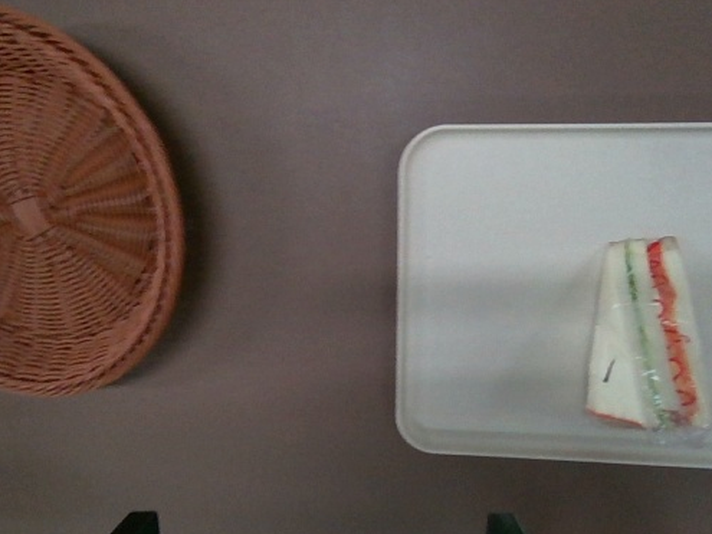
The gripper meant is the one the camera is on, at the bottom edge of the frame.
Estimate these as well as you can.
1. How far is it from the fingertips to the sandwich? In millimetres, please.
309
2. How far is it from the fingertips to the cream tray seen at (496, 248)? In millimetres, please.
317
3. How far is it from the fingertips to the reddish-brown basket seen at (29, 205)? In millimetres, please.
430
